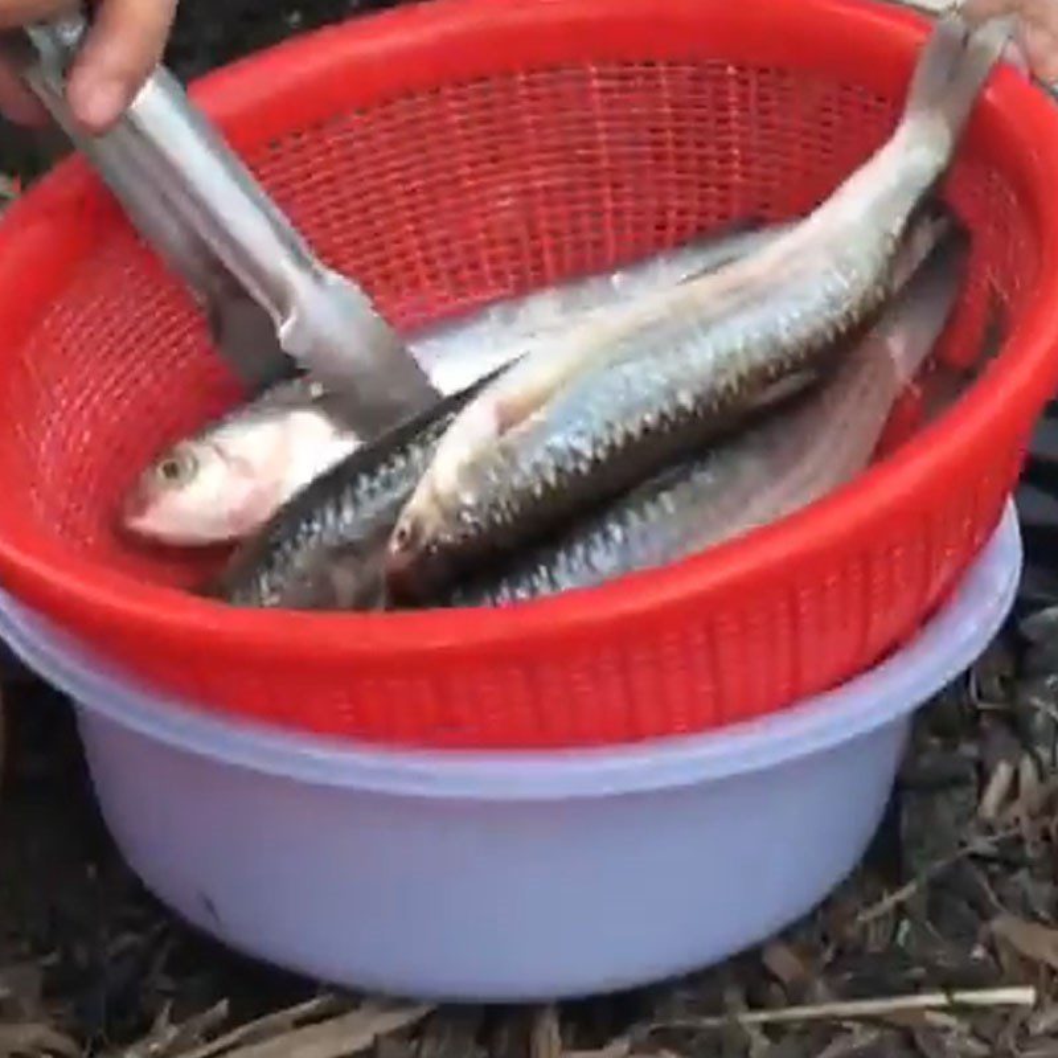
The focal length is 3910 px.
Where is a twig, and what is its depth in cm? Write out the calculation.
Location: (866, 1009)
Endpoints: (650, 1028), (1036, 993)
Size in pixels = sqrt((1036 - 650)^2 + (1028 - 993)^2) = 388 px
True size: about 10.9 cm
Distance from the camera = focal length * true size / size in pixels = 3910 * 10.9 / 388 = 109.8 cm
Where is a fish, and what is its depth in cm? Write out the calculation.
Location: (320, 425)
Endpoints: (119, 520), (786, 224)
Size in pixels = sqrt((786 - 119)^2 + (520 - 224)^2) = 730 px
True size: about 21.1 cm
Distance from the camera = focal length * true size / size in pixels = 3910 * 21.1 / 730 = 113.0 cm
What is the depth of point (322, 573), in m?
1.078
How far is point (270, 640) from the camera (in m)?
0.971
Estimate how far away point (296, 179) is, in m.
1.188
